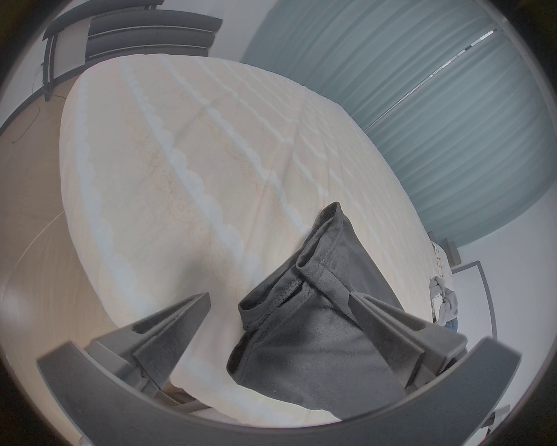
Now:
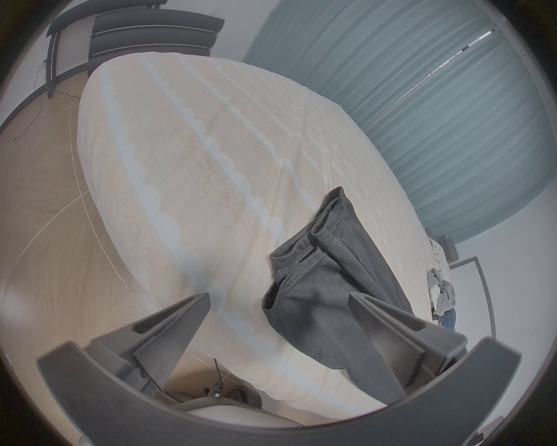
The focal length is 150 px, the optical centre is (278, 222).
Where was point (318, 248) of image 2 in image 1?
[304, 285]
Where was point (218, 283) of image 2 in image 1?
hidden
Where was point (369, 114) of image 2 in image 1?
[371, 115]
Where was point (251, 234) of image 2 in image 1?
[219, 275]
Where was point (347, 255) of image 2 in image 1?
[340, 290]
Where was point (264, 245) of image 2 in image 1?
[235, 287]
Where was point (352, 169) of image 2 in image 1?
[353, 176]
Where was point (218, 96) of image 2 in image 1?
[197, 100]
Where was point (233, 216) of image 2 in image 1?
[197, 253]
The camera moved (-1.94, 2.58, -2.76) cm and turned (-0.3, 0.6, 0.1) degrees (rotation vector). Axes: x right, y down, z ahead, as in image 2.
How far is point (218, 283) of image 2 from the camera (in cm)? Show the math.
Same point in image 1: hidden, so can't triangulate
Depth ~ 9.4 cm
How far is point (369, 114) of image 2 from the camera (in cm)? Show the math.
Same point in image 1: (371, 115)
Lens distortion: too large to triangulate
Depth ~ 108.1 cm
